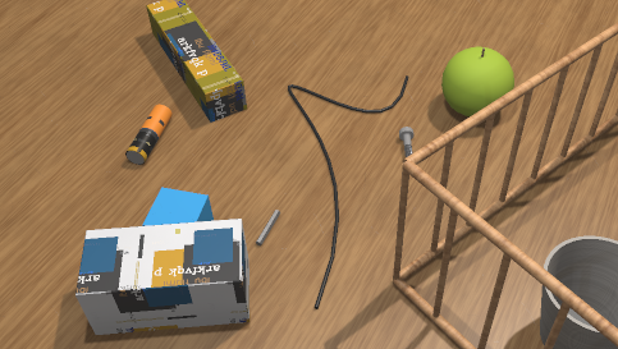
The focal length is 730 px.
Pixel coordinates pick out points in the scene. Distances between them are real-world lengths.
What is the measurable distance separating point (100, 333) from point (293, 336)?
0.532ft

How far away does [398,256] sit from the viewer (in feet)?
2.011

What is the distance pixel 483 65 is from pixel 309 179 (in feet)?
0.693

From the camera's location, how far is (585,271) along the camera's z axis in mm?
595

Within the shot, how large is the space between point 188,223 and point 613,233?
39.1 centimetres

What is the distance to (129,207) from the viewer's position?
71.9cm

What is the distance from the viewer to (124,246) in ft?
1.996

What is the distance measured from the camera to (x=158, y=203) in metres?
0.662

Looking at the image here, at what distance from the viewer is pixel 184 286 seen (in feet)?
1.907

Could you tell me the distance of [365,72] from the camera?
0.842 m

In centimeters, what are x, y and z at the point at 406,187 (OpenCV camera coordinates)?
(7.3, 1.0, 54.7)

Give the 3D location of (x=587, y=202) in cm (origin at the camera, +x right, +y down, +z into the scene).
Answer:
(27.2, 2.7, 70.1)

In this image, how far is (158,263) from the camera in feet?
1.952
